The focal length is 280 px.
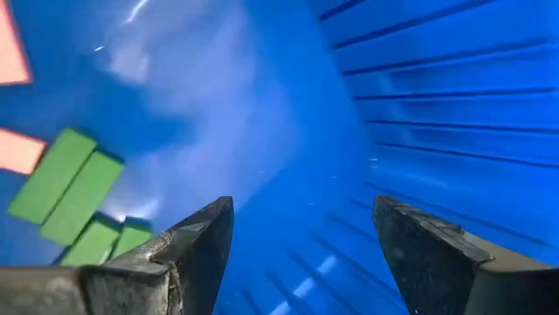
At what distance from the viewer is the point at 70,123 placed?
0.730ft

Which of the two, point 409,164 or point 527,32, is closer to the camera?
point 527,32

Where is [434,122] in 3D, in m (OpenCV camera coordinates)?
(0.140, -0.034, 0.257)

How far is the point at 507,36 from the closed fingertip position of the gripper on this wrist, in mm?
174

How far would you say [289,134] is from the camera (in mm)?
306

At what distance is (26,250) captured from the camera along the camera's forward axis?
215 millimetres

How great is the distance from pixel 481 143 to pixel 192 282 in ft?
0.830

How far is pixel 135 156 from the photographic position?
0.247 metres

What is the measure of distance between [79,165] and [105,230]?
0.057 meters

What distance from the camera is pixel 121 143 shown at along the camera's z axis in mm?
241

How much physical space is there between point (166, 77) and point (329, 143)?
0.602ft

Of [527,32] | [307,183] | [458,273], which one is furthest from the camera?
[307,183]

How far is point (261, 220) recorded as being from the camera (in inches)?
12.09

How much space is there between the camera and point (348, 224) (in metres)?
0.315

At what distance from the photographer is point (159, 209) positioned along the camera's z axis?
0.261 meters

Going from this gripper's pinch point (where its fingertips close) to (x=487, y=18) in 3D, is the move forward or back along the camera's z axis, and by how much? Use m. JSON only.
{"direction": "forward", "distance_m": 0.067}

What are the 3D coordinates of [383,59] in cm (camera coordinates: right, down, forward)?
(9.2, -9.1, 25.7)

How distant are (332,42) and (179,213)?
0.748 ft

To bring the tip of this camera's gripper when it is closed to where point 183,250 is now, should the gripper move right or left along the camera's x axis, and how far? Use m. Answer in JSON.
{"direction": "left", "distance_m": 0.032}

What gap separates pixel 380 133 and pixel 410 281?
0.264m

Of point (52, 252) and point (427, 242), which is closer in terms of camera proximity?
point (427, 242)

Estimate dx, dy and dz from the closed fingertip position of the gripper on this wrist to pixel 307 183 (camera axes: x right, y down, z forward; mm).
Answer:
(19, 8, 214)

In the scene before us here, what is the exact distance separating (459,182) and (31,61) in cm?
37.1

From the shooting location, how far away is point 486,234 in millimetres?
226

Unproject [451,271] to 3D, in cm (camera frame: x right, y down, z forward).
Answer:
(4.0, 2.6, 6.6)

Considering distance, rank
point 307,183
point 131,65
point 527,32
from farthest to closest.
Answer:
point 307,183 > point 131,65 > point 527,32

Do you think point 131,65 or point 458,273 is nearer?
point 458,273
